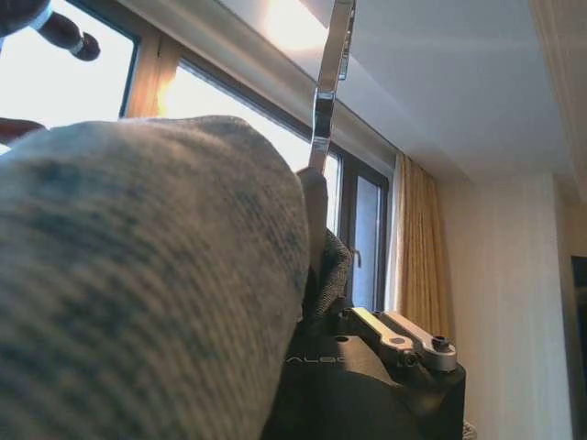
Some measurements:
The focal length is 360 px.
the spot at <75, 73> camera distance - 4 feet
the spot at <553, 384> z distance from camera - 7 feet
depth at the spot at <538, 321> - 8 feet
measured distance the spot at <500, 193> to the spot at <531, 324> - 3 feet
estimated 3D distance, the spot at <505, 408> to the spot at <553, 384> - 1 foot
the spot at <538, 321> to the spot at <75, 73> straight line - 9 feet
